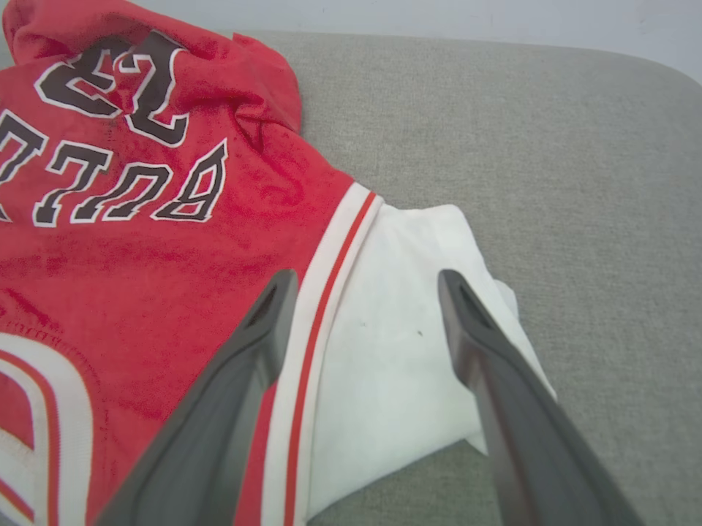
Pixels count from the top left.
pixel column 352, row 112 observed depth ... 26 cm
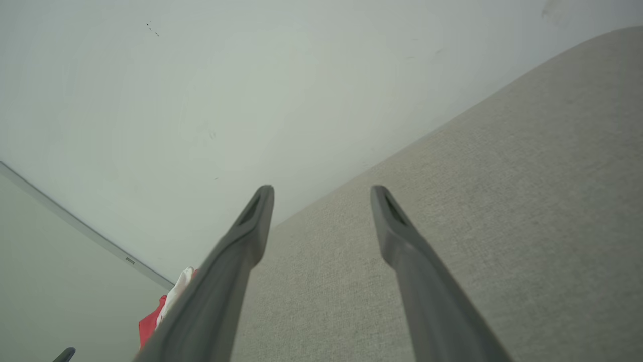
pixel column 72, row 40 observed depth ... 57 cm
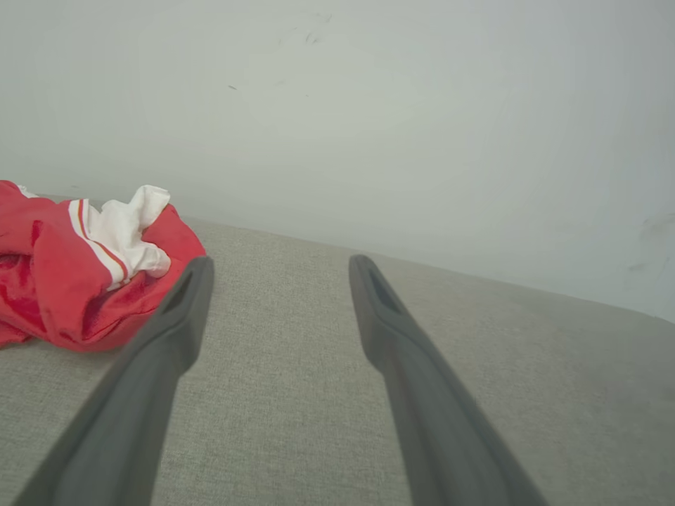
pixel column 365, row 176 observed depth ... 62 cm
